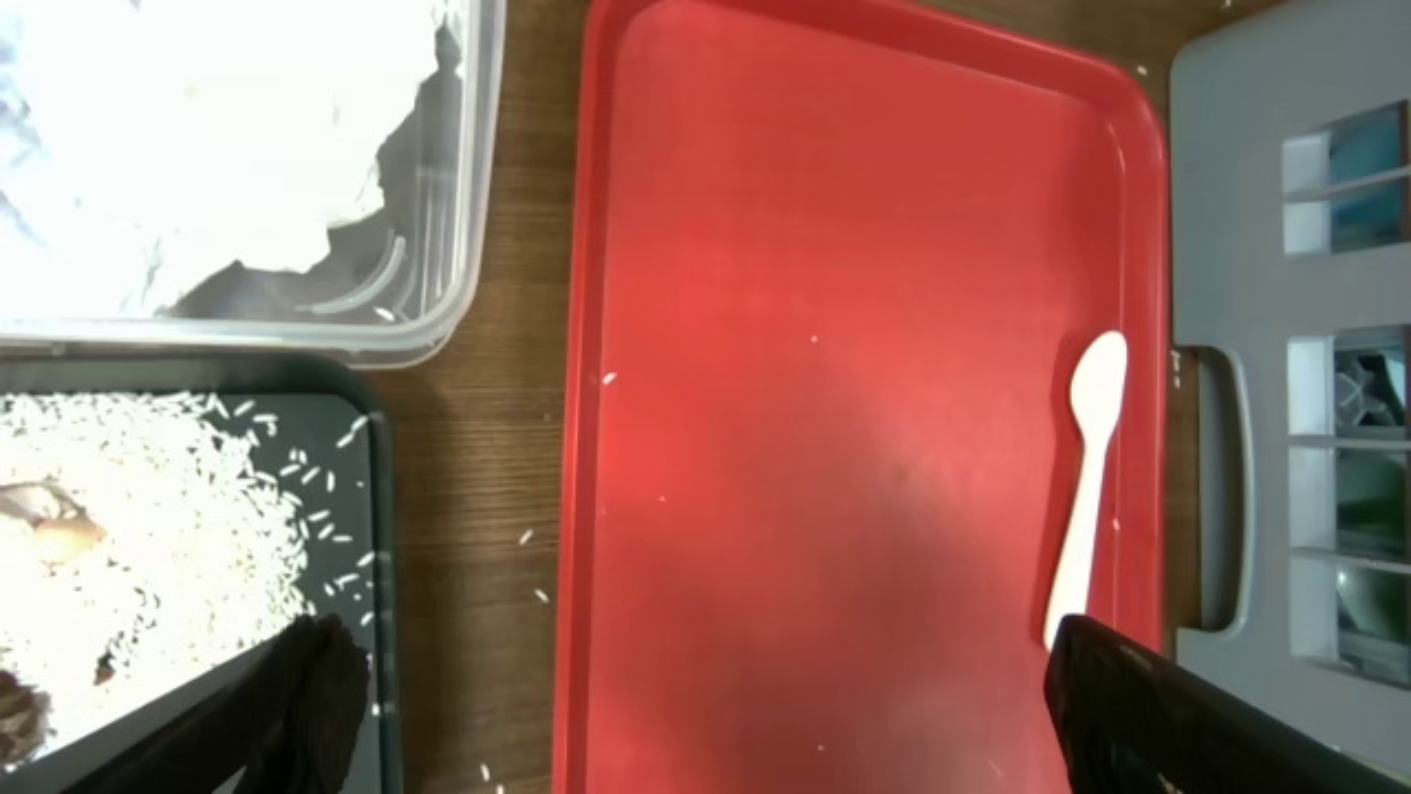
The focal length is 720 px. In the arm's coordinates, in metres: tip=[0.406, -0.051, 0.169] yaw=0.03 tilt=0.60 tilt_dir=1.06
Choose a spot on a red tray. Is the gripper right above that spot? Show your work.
Red tray: pixel (869, 243)
Going straight down, the gripper lands at: (540, 512)
Error right in the picture ≈ 0.139 m
Error up in the picture ≈ 0.115 m
Picture right, in the arm's axes = (cos(yaw), sin(yaw)) = (cos(0.03), sin(0.03)) = (1.000, 0.030)
Picture up, in the arm's axes = (-sin(yaw), cos(yaw)) = (-0.030, 1.000)
Move = error right · picture right + error up · picture up = 0.139 · (1.000, 0.030) + 0.115 · (-0.030, 1.000) = (0.136, 0.119) m
Goal = tip + move = (0.406, -0.051) + (0.136, 0.119) = (0.542, 0.068) m
Distance to move = √(0.136² + 0.119²) = 0.181 m
Lined up (within 0.02 m)? 0.181 ≥ 0.02, so no
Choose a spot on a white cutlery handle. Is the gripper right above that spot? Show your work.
White cutlery handle: pixel (1074, 559)
Going straight down, the gripper lands at: (540, 512)
Error right in the picture ≈ 0.249 m
Error up in the picture ≈ -0.027 m
Picture right, in the arm's axes = (cos(yaw), sin(yaw)) = (cos(0.03), sin(0.03)) = (1.000, 0.030)
Picture up, in the arm's axes = (-sin(yaw), cos(yaw)) = (-0.030, 1.000)
Move = error right · picture right + error up · picture up = 0.249 · (1.000, 0.030) + (-0.027) · (-0.030, 1.000) = (0.250, -0.020) m
Goal = tip + move = (0.406, -0.051) + (0.250, -0.020) = (0.656, -0.071) m
Distance to move = √(0.250² + (-0.020)²) = 0.251 m
Lined up (within 0.02 m)? 0.251 ≥ 0.02, so no
